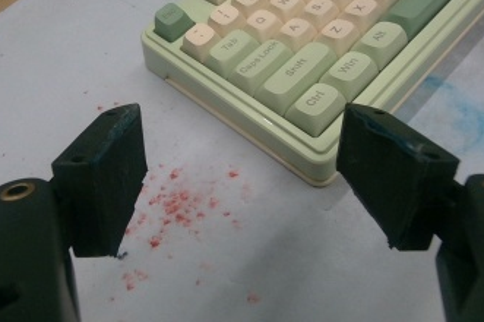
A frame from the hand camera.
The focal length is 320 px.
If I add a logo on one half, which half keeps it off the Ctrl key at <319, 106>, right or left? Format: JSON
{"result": "left"}
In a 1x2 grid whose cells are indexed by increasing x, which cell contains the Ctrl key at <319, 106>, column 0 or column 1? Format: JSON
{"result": "column 1"}
